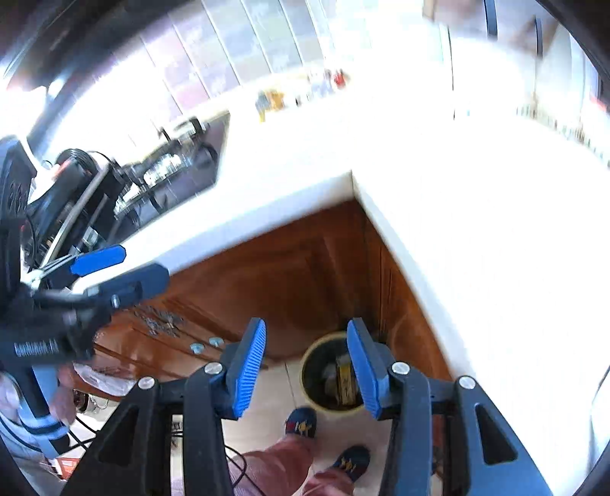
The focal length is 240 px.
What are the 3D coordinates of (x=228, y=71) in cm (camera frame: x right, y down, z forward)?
(-22.1, -53.8, 47.8)

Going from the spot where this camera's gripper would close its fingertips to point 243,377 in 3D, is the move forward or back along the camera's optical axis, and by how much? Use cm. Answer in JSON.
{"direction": "back", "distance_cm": 5.4}

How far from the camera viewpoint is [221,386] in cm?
7.1

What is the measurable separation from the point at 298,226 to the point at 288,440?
72.7 cm

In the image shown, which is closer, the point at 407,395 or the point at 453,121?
the point at 407,395

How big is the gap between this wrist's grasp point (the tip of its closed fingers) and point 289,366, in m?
0.807

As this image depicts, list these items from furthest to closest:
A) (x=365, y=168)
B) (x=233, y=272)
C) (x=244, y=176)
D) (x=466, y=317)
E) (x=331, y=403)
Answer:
1. (x=331, y=403)
2. (x=233, y=272)
3. (x=244, y=176)
4. (x=365, y=168)
5. (x=466, y=317)

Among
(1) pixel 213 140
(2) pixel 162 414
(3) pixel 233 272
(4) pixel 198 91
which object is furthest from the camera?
(4) pixel 198 91

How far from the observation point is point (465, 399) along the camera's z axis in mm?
54

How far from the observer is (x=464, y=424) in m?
0.044

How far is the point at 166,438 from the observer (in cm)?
5.0

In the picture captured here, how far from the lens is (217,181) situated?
277 millimetres

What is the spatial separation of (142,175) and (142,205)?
0.093 meters

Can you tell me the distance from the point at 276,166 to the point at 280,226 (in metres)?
0.071

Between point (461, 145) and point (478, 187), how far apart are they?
0.255 feet

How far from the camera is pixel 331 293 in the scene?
1.490 ft

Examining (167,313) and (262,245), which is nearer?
(262,245)

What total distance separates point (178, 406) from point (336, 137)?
0.295 meters

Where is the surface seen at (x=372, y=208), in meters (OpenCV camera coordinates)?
(0.057, -0.044, 0.190)

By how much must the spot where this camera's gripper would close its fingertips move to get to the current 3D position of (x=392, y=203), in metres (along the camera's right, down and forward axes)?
(0.068, -0.082, 0.046)

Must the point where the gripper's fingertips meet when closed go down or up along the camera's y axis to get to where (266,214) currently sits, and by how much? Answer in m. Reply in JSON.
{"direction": "up", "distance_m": 0.084}

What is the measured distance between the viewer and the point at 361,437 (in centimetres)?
62.1

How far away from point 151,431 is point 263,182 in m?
0.239

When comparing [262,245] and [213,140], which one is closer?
[262,245]

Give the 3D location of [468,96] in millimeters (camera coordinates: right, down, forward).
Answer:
(223, -224, 200)

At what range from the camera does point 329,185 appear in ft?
0.736

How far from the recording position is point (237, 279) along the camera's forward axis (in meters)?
0.336
